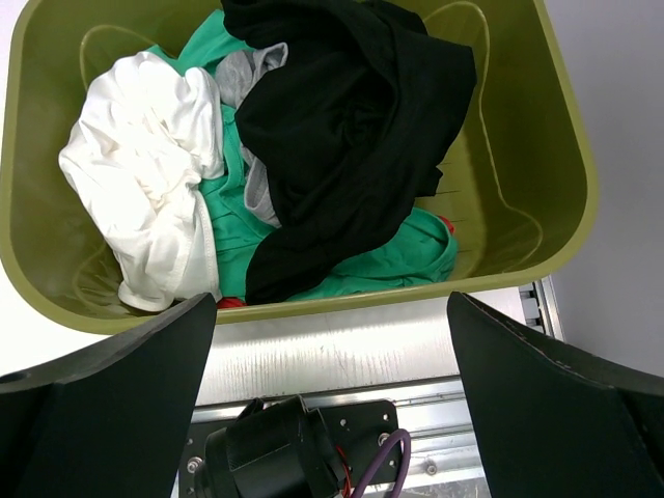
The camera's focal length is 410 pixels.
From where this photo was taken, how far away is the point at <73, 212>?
306 millimetres.
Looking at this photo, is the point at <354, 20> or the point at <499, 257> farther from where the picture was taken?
The point at <499, 257>.
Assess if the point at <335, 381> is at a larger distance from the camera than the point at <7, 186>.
Yep.
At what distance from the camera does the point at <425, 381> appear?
390 millimetres.
